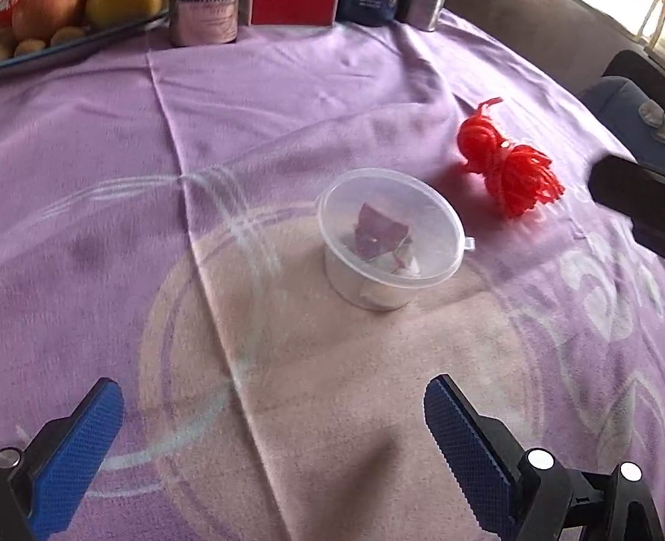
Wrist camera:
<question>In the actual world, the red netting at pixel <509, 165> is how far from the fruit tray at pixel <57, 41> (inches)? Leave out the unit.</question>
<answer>14.9</answer>
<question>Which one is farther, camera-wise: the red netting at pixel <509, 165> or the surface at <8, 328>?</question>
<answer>red netting at pixel <509, 165></answer>
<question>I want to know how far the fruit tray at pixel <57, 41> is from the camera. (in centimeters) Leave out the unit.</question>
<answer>22.0</answer>
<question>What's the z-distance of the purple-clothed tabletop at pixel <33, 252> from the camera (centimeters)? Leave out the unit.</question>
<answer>11.8</answer>
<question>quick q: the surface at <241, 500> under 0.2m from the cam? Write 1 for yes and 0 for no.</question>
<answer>1</answer>
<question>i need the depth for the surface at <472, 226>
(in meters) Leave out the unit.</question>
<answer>0.189</answer>
